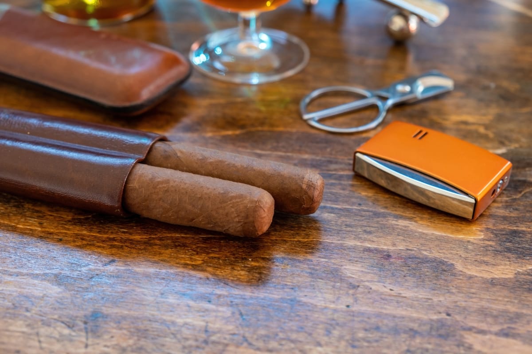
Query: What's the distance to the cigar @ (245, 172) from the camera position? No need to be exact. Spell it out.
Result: thirty-five centimetres
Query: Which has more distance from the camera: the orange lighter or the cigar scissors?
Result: the cigar scissors
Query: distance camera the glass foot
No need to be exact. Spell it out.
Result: forty-seven centimetres
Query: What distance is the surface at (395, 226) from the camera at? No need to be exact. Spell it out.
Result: thirty-six centimetres
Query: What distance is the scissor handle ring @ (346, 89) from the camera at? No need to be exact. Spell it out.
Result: forty-four centimetres
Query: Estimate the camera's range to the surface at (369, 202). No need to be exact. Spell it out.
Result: thirty-seven centimetres
